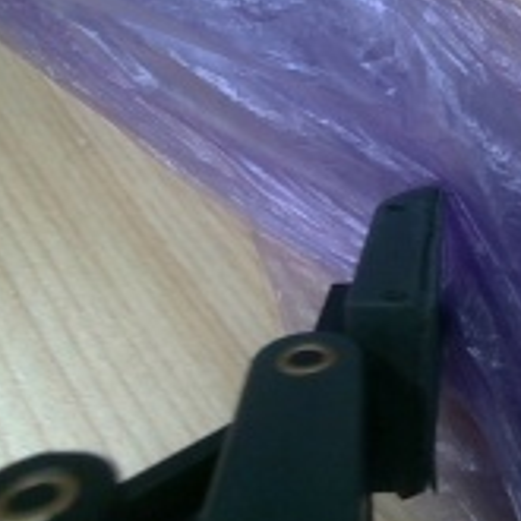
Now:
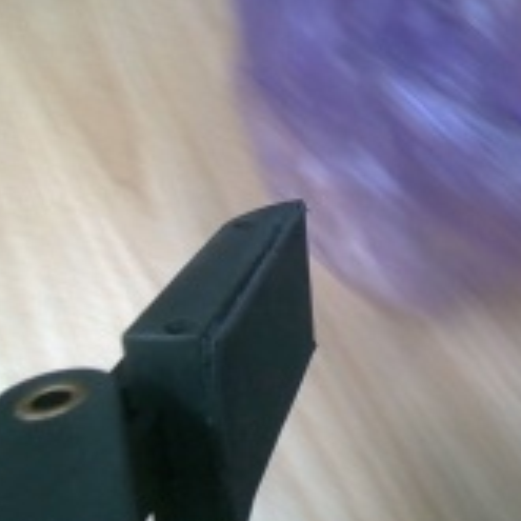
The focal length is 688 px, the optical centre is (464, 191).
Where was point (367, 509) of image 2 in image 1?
out of view
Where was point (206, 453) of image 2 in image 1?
on the gripper
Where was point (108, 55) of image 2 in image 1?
out of view
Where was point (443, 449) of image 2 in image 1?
out of view
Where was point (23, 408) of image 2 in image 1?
on the gripper
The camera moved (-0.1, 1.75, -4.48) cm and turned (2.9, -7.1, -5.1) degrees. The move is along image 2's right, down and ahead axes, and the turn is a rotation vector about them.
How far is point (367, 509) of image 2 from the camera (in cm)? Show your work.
Match in image 1: out of view, so can't triangulate
Depth: about 12.3 cm
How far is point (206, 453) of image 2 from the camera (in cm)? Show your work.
Match in image 1: it moves with the camera, so can't triangulate
Depth: about 6.7 cm
